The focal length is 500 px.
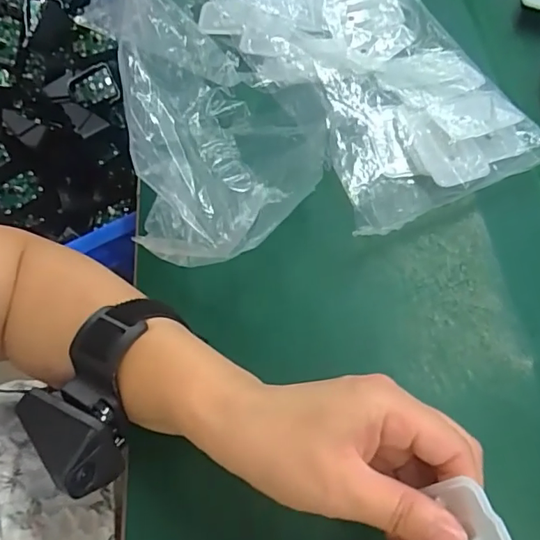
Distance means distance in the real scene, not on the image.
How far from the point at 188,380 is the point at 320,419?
2.82 inches

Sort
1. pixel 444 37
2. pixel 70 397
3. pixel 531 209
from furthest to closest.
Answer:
pixel 444 37, pixel 531 209, pixel 70 397

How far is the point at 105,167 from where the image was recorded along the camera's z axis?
61.1 centimetres

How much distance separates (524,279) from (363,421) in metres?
0.180

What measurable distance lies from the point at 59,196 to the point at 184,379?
0.446 m

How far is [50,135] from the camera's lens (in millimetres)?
588

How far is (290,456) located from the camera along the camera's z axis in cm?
20.7

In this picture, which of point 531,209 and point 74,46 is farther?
point 74,46

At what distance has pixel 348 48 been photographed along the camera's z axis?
0.397m

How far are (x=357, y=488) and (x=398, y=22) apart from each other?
35.3 centimetres

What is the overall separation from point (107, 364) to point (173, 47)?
24.7 centimetres

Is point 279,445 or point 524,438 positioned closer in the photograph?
point 279,445

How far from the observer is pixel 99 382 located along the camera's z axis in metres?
0.278

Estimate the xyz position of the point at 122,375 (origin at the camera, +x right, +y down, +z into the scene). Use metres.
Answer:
(-0.073, 0.052, 0.260)

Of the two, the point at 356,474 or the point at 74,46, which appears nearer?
the point at 356,474

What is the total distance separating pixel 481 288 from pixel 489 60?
246 mm

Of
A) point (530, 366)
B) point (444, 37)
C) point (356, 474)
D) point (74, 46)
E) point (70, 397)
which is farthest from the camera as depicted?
point (74, 46)

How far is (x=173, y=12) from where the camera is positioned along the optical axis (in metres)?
0.377

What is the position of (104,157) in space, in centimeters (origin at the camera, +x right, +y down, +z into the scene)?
(-19.8, -13.6, 60.3)

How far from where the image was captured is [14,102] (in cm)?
62.0

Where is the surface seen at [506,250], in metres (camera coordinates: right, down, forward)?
(0.161, -0.013, 0.334)

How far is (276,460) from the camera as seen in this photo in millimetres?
210

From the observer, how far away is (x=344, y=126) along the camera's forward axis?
0.318 meters
